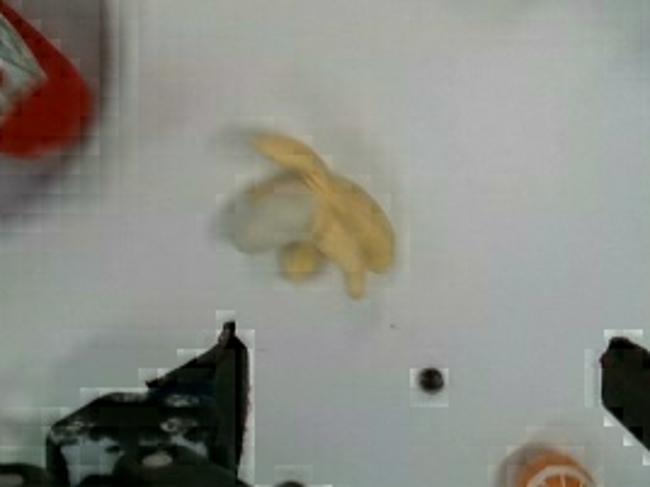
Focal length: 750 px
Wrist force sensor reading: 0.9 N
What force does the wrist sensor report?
0.9 N
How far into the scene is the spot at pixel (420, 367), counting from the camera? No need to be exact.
0.48 m
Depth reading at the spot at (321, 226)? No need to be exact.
0.49 m
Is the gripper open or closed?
Open
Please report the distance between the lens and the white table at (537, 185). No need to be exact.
0.49 m
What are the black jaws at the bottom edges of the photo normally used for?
They are used for gripping and picking up objects.
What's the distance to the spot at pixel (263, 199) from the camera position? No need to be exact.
0.49 m
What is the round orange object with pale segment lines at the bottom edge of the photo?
It looks like an orange slice, or a toy or item made to look like one.
